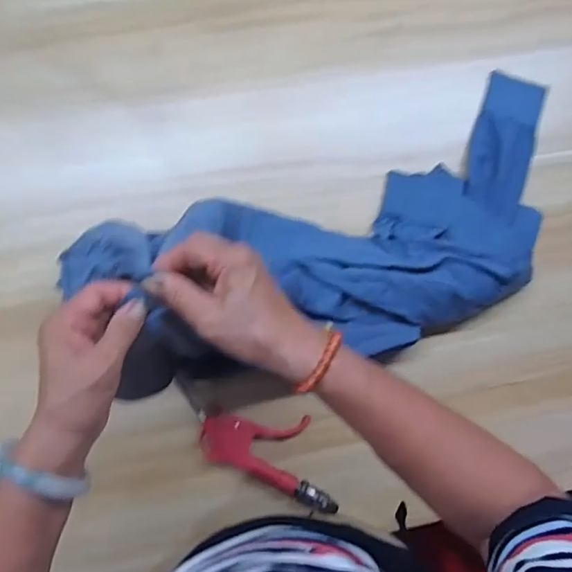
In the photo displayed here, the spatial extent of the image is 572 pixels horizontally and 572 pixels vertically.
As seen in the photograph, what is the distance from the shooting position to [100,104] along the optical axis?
613mm

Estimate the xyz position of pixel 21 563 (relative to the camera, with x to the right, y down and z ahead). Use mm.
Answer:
(-173, 182, 339)

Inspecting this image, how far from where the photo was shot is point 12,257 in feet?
2.110

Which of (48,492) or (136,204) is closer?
(48,492)

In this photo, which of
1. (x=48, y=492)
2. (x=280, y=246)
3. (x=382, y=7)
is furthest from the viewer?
(x=382, y=7)

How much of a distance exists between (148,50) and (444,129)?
393mm

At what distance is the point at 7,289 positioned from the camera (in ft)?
2.141

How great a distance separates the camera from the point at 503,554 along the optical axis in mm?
316

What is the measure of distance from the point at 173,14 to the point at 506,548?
63.1 cm

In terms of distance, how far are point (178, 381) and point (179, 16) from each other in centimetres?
43.4

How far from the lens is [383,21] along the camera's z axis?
2.175ft

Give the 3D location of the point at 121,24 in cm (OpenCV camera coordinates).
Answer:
(-19.1, -30.4, 60.1)

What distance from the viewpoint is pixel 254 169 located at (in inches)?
28.03

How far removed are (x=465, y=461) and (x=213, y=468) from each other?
33.2cm

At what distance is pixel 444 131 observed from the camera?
0.698m

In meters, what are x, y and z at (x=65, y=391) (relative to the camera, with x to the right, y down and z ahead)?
(-0.146, 0.070, 0.341)

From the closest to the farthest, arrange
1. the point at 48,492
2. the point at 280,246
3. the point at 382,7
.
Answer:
1. the point at 48,492
2. the point at 280,246
3. the point at 382,7

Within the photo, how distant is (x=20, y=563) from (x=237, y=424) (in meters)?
0.277

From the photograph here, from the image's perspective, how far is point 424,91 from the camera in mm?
688

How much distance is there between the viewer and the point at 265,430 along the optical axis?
60.0 cm

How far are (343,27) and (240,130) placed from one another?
186 millimetres

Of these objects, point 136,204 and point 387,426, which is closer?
point 387,426
